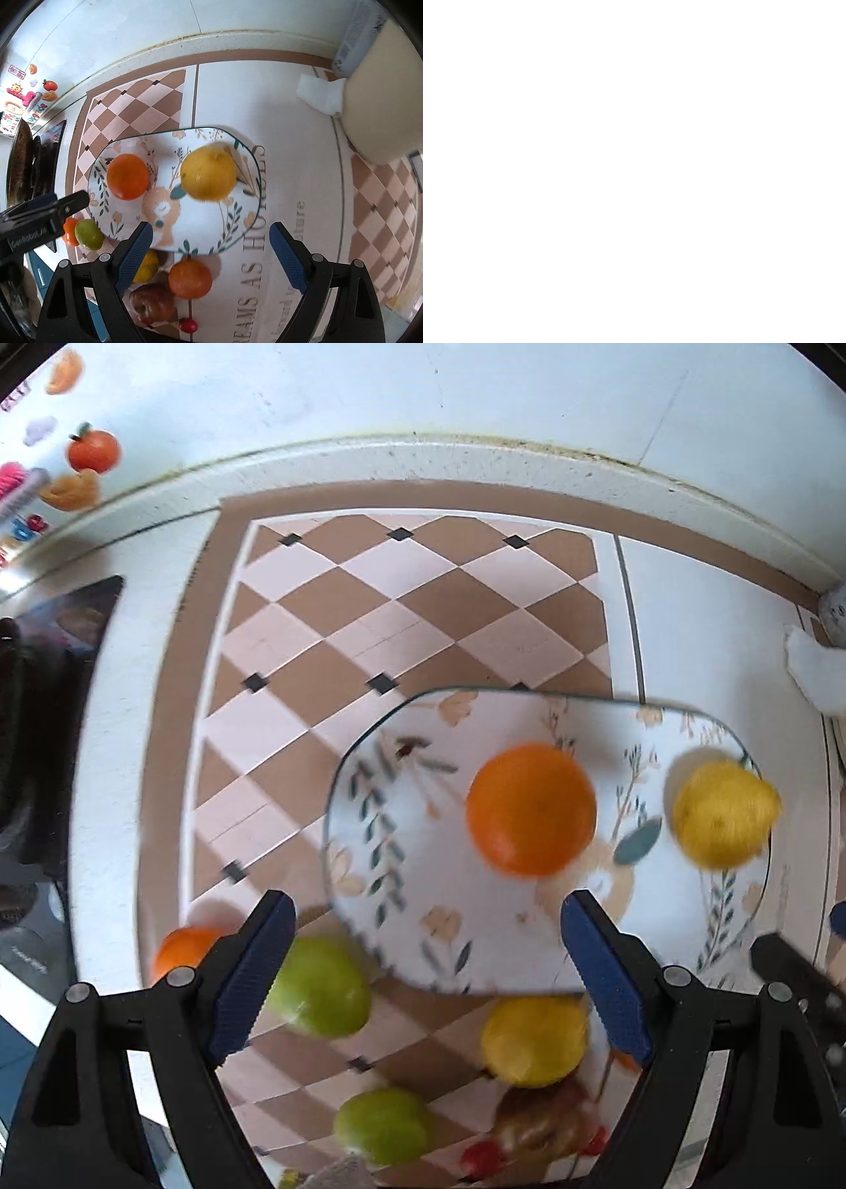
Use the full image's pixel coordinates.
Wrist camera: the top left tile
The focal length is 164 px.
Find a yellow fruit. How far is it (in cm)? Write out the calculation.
Pixel: (208, 175)
Endpoints: (180, 173), (236, 173)
Apparent size = 236 − 180 = 56 px
Actual size ≈ 5.7 cm
Depth = focal length × actual size / apparent size = 164 × 5.7 / 56 = 16.7 cm
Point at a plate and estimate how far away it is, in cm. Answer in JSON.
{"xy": [200, 237], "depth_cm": 19.8}
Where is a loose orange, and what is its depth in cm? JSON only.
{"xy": [190, 278], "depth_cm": 16.2}
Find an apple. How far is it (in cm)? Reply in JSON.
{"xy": [152, 303], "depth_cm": 16.2}
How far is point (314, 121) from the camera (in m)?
0.20
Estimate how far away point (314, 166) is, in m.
0.20
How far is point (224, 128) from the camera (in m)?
0.23
